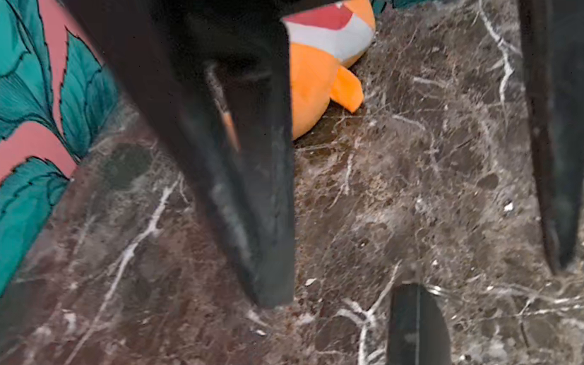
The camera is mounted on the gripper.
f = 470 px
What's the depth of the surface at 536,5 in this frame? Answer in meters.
That's 0.074 m.
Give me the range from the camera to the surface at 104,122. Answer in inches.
26.9 in, roughly.
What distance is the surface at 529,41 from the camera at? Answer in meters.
I'd estimate 0.078 m.
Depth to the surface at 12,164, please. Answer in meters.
Maybe 0.616 m.
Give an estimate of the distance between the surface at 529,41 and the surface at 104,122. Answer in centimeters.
Just about 66.0 cm.
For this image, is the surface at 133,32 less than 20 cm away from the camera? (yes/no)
yes
